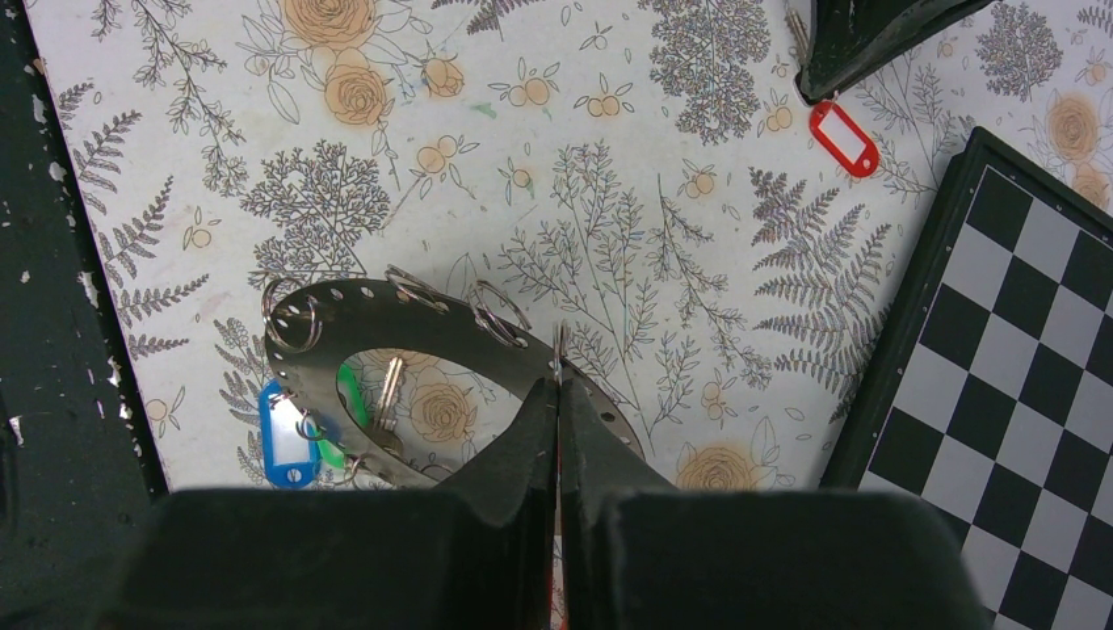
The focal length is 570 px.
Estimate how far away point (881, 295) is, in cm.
31.1
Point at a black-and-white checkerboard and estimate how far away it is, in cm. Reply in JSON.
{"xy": [995, 436], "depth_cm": 30.0}
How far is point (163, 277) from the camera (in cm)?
23.4
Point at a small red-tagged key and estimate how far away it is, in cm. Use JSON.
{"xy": [836, 131], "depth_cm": 30.7}
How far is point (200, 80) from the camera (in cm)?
23.8
